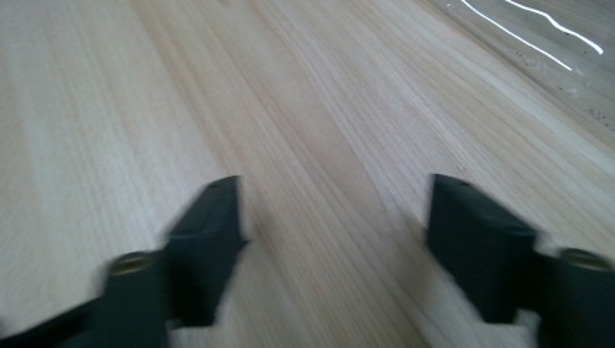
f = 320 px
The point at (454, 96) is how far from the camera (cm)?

13.0 cm

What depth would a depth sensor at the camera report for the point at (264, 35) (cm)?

14.8 cm

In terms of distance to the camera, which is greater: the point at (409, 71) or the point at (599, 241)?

The point at (409, 71)

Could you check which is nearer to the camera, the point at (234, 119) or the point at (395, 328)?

The point at (395, 328)

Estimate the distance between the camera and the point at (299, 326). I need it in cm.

9.2 cm

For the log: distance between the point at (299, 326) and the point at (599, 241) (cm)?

10.2 cm

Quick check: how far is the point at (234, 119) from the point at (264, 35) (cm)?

4.9 cm

